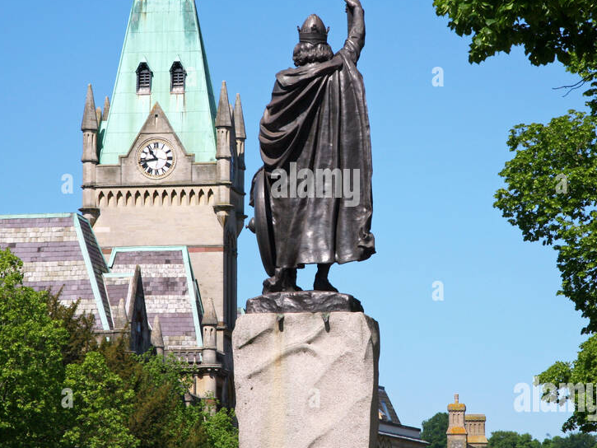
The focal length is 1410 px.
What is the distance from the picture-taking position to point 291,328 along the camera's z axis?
1211 centimetres

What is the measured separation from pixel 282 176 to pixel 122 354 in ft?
163

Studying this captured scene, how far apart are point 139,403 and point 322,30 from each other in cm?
4782

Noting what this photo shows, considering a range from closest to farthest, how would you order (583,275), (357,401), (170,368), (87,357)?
1. (357,401)
2. (583,275)
3. (87,357)
4. (170,368)

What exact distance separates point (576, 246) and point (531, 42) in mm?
22312

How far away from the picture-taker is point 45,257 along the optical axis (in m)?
79.7

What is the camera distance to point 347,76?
1269 centimetres

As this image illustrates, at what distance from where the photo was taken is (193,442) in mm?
61690

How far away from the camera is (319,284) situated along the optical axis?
41.2ft

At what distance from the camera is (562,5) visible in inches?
595

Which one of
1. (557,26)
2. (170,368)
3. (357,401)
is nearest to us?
(357,401)

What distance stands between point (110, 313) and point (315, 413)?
223 ft

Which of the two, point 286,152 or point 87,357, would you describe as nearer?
point 286,152

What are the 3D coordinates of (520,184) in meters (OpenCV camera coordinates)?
(6.26, -1.10, 39.52)

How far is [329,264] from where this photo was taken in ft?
41.1

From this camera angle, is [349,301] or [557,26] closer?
[349,301]

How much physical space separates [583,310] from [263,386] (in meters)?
28.3

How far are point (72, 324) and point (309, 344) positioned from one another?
45.3 metres

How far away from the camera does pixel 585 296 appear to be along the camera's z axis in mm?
38753

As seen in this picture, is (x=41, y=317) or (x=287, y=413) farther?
(x=41, y=317)

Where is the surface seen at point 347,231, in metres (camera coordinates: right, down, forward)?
(0.43, 0.06, 12.45)

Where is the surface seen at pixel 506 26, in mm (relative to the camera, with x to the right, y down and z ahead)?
(2357, -2231, 15870)

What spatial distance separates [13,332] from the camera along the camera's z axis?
41.2 metres
